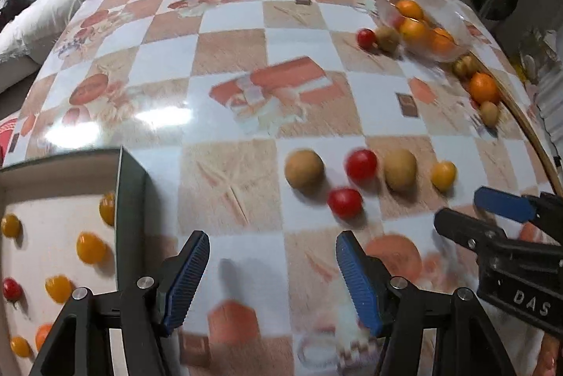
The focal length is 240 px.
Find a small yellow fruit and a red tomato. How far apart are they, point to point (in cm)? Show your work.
Small yellow fruit: at (444, 171), depth ≈ 14.2 cm
Red tomato: at (344, 202), depth ≈ 13.4 cm
Offset across the image ≈ 8.5 cm
Depth offset = 14.2 - 13.4 = 0.8 cm
Total distance = √(offset across the image² + depth offset²) = √(8.5² + 0.8²) = 8.5 cm
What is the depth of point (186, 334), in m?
0.116
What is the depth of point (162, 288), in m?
0.070
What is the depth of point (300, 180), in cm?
13.7
